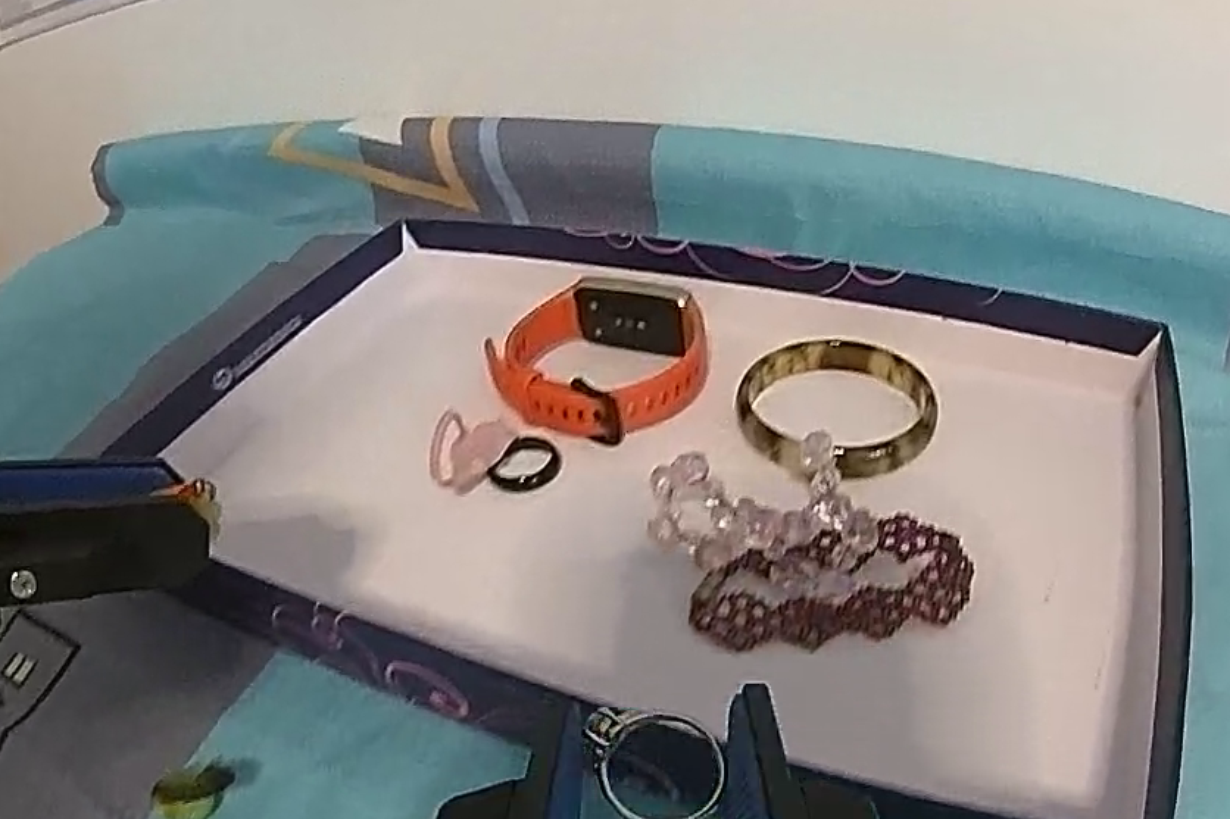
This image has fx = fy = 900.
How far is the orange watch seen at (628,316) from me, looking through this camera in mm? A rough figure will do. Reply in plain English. Maybe 303 millimetres.
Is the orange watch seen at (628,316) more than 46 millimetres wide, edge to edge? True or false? true
